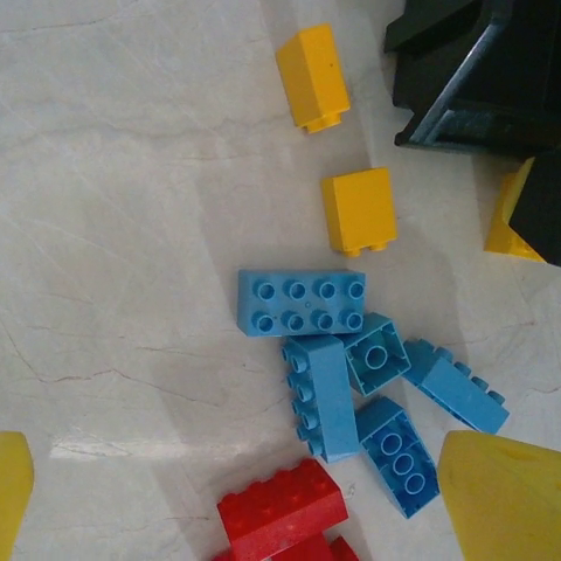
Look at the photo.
To reach the red lego at column 281, row 511, which vertical direction in the picture must the yellow brick at column 310, row 67 travel? Answer: down
Say left or right: where is the gripper relative to the red lego at column 281, row 511 in the picture? Answer: left
If you had to move the yellow brick at column 310, row 67 by hand to line it up with the gripper, which sideways direction in the image would you move it? Answer: left
